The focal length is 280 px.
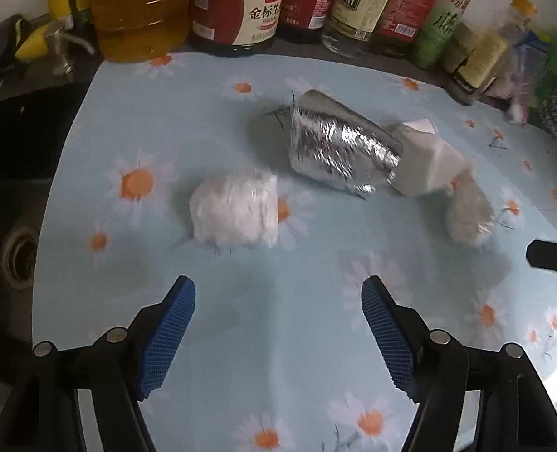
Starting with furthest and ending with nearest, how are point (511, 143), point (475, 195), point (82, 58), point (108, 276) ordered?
point (511, 143), point (82, 58), point (475, 195), point (108, 276)

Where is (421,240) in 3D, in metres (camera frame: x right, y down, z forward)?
(0.121, 0.014, 0.217)

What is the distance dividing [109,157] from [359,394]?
0.261 metres

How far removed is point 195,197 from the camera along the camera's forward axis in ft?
0.543

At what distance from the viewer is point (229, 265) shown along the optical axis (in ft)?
0.602

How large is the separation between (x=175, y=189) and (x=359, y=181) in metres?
0.132

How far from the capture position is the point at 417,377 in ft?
0.217

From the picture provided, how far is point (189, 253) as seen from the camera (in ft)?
0.594

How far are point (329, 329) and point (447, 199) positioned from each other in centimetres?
17.4

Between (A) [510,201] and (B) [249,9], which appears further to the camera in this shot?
(A) [510,201]

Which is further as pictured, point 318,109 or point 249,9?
point 249,9

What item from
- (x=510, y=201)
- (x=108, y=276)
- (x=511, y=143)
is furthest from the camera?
(x=511, y=143)

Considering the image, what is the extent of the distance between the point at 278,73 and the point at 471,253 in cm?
26.6

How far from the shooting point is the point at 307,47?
28.9 centimetres

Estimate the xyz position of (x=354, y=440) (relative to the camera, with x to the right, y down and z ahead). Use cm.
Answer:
(5.3, 15.4, 15.1)

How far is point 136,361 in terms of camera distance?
0.067 metres

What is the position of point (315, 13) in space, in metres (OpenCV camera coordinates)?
(0.041, -0.238, 0.247)

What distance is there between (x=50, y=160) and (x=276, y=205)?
0.692 ft

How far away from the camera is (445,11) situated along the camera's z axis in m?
0.233

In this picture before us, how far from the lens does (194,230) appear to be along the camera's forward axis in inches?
6.87

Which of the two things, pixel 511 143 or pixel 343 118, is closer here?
pixel 343 118

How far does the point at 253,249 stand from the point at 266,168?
2.60 inches

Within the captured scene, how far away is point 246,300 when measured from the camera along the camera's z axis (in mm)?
177
